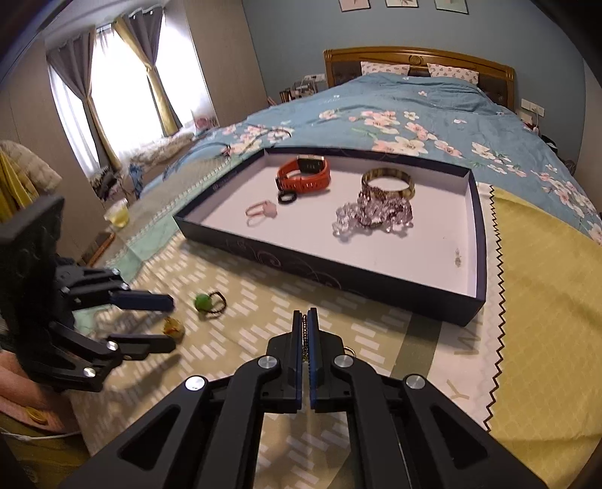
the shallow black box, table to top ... 28 millimetres
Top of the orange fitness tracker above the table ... 24 millimetres
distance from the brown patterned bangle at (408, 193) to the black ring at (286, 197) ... 138 millimetres
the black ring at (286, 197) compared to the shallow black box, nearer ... the shallow black box
